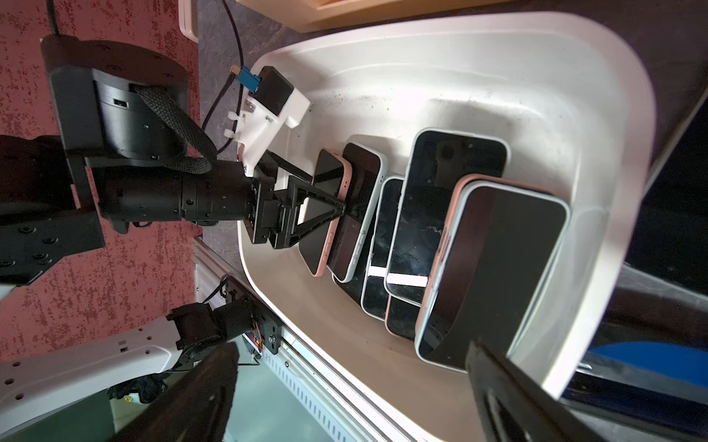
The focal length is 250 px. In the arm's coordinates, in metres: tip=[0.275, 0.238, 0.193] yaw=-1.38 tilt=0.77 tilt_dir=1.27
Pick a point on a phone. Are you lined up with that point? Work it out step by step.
Phone: pixel (370, 163)
Where the gripper would land if lowered vertically: (465, 264)
Error right in the image ≈ -0.106 m
Error up in the image ≈ 0.082 m
Image right, in the arm's axes = (cos(yaw), sin(yaw)) = (cos(-1.38), sin(-1.38)) = (0.190, -0.982)
Image up, in the arm's axes = (-sin(yaw), cos(yaw)) = (0.982, 0.190)
Move = error right * image right + error up * image up = -0.106 * (0.190, -0.982) + 0.082 * (0.982, 0.190) = (0.060, 0.120) m
New position = tip + move = (0.275, 0.238) + (0.060, 0.120) = (0.335, 0.358) m
Distance to move = sqrt(0.060^2 + 0.120^2) = 0.134 m
Lined up (within 0.02 m)? 0.134 >= 0.02, so no
